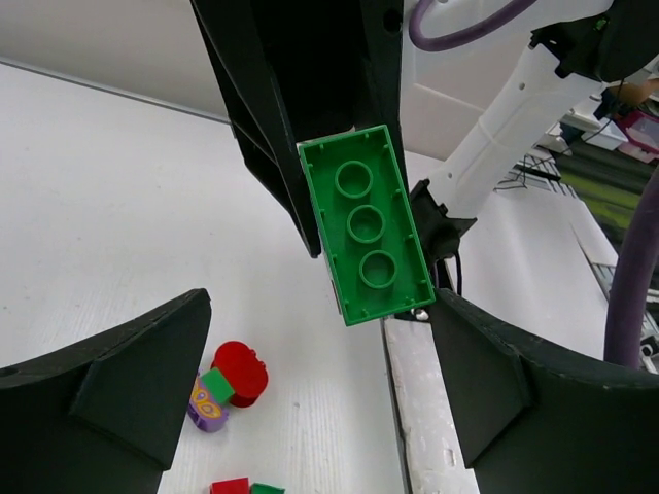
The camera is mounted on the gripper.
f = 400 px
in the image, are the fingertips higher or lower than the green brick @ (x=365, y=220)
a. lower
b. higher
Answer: a. lower
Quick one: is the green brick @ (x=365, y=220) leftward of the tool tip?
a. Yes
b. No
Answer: b. No
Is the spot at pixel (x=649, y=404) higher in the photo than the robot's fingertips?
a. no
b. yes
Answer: a. no
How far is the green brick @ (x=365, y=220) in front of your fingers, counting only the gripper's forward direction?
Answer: 1.4 centimetres
